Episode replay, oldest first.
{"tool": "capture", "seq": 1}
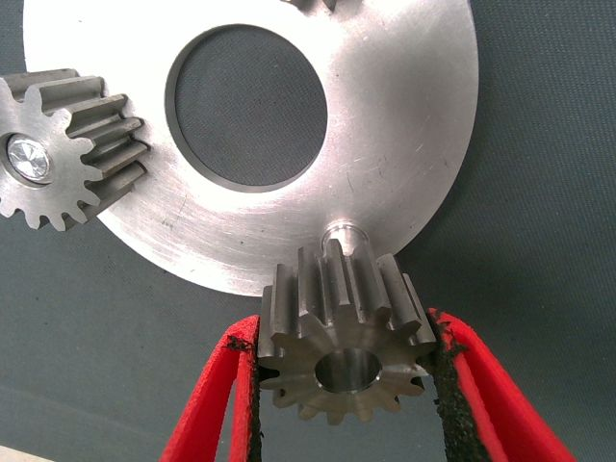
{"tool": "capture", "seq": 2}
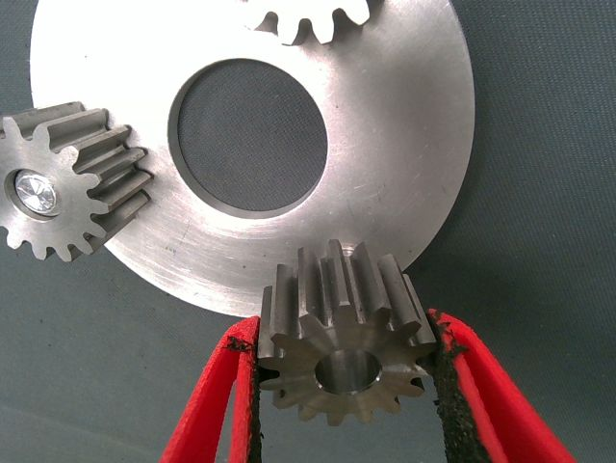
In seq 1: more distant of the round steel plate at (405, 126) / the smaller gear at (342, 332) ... The round steel plate.
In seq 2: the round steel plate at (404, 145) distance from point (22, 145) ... 103 mm.
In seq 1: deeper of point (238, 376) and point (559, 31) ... Point (559, 31).
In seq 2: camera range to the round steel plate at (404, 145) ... 113 mm.
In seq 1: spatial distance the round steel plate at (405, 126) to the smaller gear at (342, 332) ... 66 mm.
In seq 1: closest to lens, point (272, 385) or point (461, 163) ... Point (272, 385).
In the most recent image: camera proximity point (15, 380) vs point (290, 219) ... Point (290, 219).
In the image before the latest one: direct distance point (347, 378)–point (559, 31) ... 113 mm.
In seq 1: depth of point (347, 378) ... 90 mm.
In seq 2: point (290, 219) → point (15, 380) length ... 175 mm.
